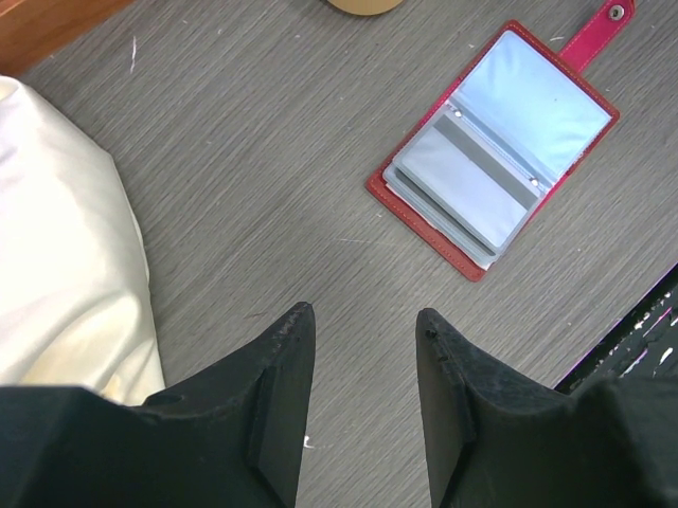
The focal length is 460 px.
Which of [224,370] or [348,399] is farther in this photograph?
[348,399]

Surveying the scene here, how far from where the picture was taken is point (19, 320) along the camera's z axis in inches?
9.49

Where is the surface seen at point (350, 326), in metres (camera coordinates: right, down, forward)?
(0.008, 0.050, 0.319)

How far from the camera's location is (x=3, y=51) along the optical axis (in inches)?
11.89

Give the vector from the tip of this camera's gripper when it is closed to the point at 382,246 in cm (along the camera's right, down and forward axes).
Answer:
(2.3, -2.4, 16.9)

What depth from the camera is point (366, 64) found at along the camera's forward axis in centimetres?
31.8

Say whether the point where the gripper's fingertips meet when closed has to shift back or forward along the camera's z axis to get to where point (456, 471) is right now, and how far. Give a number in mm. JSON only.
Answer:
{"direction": "back", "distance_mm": 72}

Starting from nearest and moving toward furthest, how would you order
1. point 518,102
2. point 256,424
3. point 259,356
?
point 256,424 < point 259,356 < point 518,102

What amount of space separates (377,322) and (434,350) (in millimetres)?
219

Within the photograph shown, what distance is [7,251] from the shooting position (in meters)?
0.251

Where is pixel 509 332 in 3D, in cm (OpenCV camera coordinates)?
(12.0, 5.6, 31.4)

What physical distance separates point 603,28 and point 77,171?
14.20 inches

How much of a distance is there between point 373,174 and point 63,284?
19.6 cm

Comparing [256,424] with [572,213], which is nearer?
[256,424]

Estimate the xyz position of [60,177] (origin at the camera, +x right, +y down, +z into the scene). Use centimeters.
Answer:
(-15.9, -4.4, 27.3)

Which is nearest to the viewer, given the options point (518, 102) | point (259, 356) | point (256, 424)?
point (256, 424)

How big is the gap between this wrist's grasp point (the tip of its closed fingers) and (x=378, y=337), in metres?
0.174

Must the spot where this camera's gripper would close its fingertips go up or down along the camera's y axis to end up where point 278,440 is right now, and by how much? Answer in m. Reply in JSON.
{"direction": "down", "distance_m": 0.017}

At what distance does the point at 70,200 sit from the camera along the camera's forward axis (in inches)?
10.67

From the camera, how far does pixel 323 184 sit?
319 millimetres

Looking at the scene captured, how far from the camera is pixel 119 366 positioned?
0.280 m

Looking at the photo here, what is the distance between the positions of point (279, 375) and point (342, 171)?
24.3cm

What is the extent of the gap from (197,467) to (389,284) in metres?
0.268

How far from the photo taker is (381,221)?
1.043 ft

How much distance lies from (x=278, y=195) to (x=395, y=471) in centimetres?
21.0

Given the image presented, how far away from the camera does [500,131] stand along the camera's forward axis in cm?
30.5
